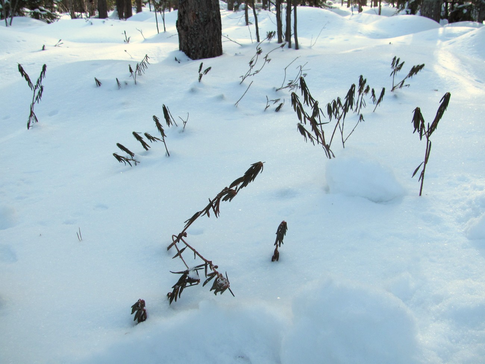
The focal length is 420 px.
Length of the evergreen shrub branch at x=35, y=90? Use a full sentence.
End to end, the evergreen shrub branch at x=35, y=90 spans about 28 cm.
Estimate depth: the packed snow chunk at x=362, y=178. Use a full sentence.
The photo places the packed snow chunk at x=362, y=178 at a depth of 103 cm.
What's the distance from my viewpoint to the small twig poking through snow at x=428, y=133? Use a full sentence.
Seen from the camera, the small twig poking through snow at x=428, y=133 lies at a depth of 104 cm.
